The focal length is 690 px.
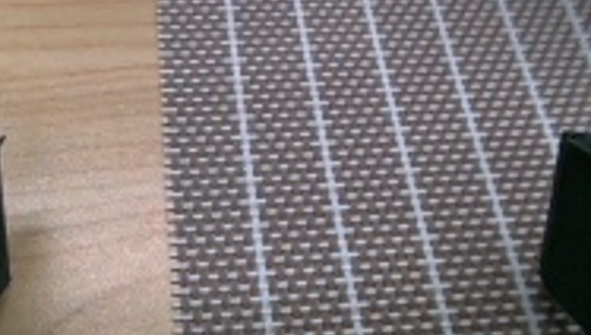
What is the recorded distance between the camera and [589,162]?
0.086m

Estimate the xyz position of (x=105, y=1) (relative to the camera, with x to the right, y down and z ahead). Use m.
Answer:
(-0.035, -0.030, 0.120)

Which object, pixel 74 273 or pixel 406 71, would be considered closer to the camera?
pixel 74 273

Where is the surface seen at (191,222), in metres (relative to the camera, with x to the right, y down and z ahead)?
(-0.016, 0.008, 0.104)

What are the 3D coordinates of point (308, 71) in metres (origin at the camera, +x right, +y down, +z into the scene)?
(0.002, -0.017, 0.119)

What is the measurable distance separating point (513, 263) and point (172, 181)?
0.053 meters

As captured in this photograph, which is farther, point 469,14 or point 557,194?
point 469,14

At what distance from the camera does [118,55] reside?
0.116m

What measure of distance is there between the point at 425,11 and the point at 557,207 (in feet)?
0.165

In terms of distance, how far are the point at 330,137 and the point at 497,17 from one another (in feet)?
0.138

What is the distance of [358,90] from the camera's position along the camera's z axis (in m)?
0.119

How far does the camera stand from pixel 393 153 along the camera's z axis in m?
0.114

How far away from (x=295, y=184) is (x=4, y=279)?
4.6 cm

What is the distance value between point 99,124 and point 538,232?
71mm

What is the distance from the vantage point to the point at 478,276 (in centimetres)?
10.7

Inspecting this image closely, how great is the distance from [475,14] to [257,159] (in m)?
0.051

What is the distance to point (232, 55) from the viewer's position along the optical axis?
119mm

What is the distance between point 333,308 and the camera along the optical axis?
0.101 m

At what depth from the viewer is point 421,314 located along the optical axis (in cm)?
10.3

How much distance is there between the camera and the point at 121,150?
0.354 feet
